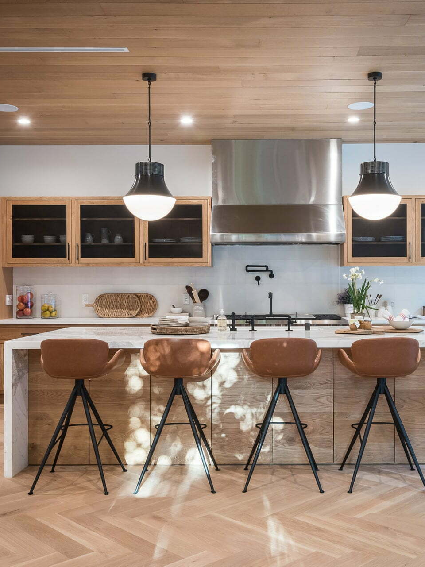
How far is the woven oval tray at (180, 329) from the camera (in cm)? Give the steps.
Endpoints: (150, 329), (209, 329)
Actual size ≈ 36.5 cm
Size in pixels = 209 − 150 = 59 px
Focal length ≈ 540 px
Distance from the camera = focal length × actual size / size in pixels = 540 × 36.5 / 59 = 334.1 cm
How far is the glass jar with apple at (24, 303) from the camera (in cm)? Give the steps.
Endpoints: (24, 285), (24, 318)
Actual size ≈ 33.7 cm
Size in pixels = 318 − 285 = 33 px
Distance from the camera = focal length × actual size / size in pixels = 540 × 33.7 / 33 = 551.5 cm
